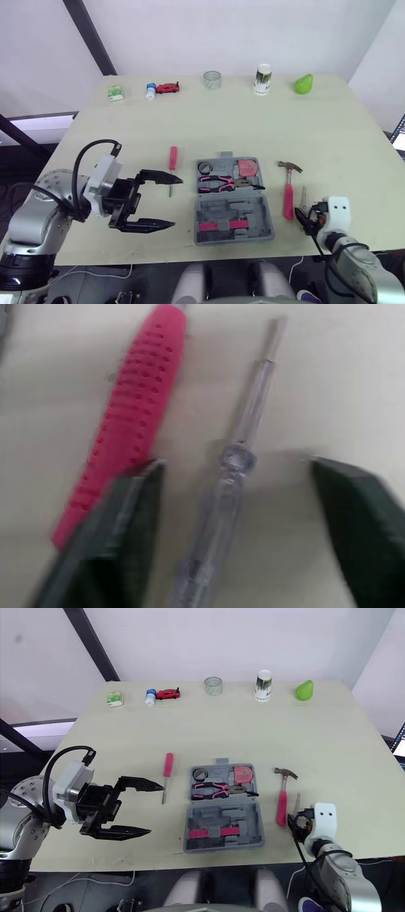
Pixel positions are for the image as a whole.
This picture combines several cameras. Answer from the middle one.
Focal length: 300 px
Tell me the depth offset from the spot at (x=373, y=493) to the spot at (x=236, y=315). In centimeters, please. Answer in a sentence.
Answer:
The camera's distance to the spot at (x=236, y=315) is greater than its distance to the spot at (x=373, y=493) by 5.0 centimeters.
What depth would a depth sensor at the camera report for the spot at (x=164, y=493)? In centimeters, please. Answer in a sentence.
Answer:
The camera depth at the spot at (x=164, y=493) is 10.4 centimeters.
How far away does the spot at (x=275, y=502) sit from the point where this was shot? In centimeters, please. Answer in a sentence.
Answer:
The spot at (x=275, y=502) has a depth from the camera of 9.5 centimeters.
